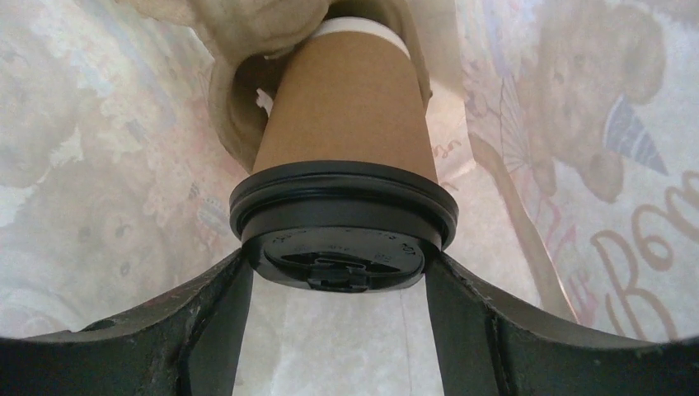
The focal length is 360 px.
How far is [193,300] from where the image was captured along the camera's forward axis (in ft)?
0.28

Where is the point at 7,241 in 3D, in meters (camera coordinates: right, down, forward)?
(-0.187, 0.022, 0.192)

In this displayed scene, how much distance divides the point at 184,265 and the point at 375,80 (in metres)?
0.18

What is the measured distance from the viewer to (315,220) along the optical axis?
4.28 inches

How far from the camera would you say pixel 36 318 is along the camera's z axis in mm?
220

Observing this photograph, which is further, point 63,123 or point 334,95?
point 63,123

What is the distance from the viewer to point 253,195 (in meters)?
0.12

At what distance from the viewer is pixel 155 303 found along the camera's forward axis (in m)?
0.09

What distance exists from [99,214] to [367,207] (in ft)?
0.58

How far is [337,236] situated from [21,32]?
0.17 m

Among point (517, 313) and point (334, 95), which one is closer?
point (517, 313)

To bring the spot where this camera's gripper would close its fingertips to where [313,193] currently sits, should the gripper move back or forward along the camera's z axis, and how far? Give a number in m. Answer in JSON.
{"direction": "back", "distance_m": 0.040}

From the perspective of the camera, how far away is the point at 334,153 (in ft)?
0.39

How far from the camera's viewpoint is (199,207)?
0.22 meters

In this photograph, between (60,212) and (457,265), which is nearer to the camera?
(457,265)

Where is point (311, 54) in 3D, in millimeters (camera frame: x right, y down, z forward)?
(-17, -64, 156)

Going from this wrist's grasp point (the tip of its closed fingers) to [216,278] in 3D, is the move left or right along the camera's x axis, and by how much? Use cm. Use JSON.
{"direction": "left", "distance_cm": 3.4}

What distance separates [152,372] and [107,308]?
21.5 cm

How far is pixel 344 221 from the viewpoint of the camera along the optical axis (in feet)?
0.35

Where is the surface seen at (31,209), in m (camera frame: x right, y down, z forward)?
(-0.170, 0.005, 0.188)

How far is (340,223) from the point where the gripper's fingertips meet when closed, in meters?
0.04

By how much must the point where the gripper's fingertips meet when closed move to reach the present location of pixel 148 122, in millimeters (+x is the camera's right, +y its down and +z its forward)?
(-103, -62, 39)

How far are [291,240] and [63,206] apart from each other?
0.515ft

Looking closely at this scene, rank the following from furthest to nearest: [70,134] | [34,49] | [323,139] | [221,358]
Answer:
[70,134] > [34,49] > [323,139] > [221,358]

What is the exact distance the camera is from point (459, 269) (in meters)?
0.11

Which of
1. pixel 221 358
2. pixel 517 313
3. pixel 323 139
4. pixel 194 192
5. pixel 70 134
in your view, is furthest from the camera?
pixel 194 192

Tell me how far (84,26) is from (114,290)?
158 millimetres
